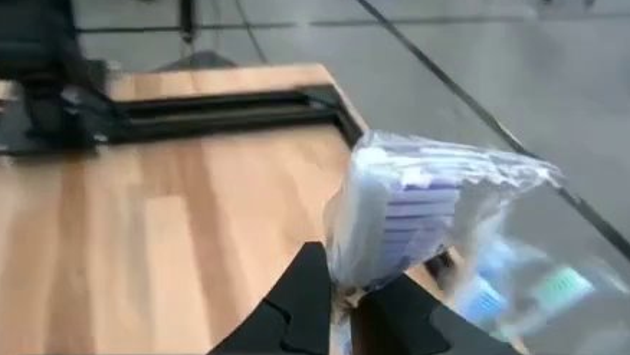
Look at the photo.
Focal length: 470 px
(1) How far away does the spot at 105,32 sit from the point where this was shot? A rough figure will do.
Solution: 262 centimeters
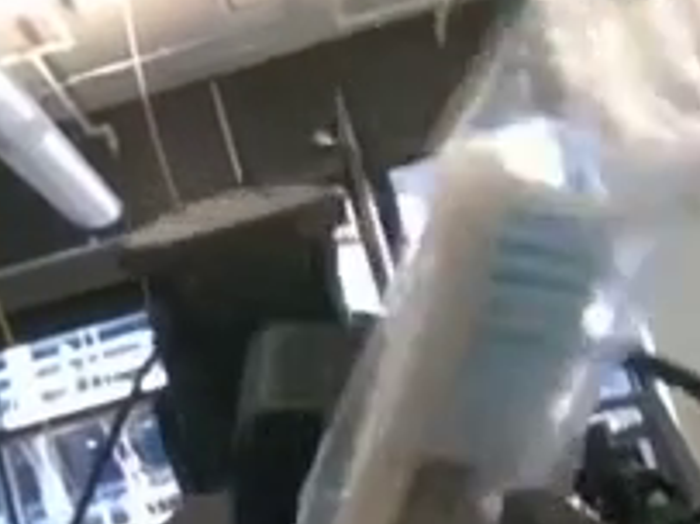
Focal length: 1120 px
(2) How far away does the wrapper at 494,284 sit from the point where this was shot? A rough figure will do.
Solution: 11 centimeters
